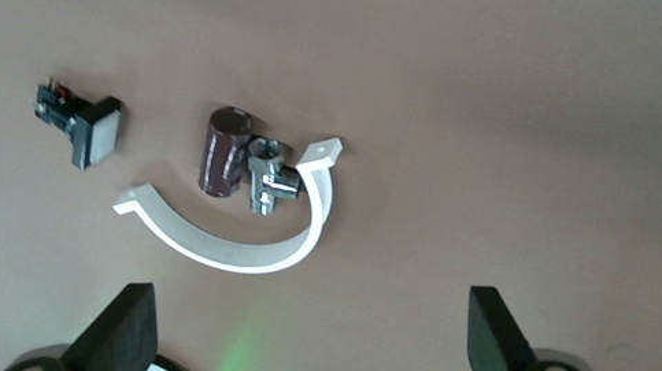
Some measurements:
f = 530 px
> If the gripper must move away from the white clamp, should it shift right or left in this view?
Right
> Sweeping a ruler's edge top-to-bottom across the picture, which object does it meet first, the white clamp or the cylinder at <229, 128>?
The cylinder
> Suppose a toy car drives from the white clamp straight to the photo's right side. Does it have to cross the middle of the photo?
Yes
